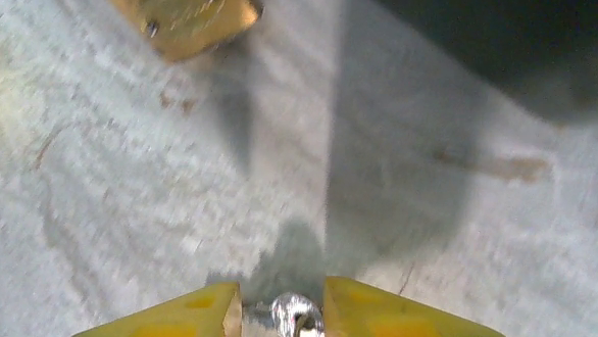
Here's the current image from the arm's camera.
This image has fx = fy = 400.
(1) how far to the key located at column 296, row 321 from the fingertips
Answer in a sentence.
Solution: The distance from the fingertips to the key located at column 296, row 321 is 1.3 cm.
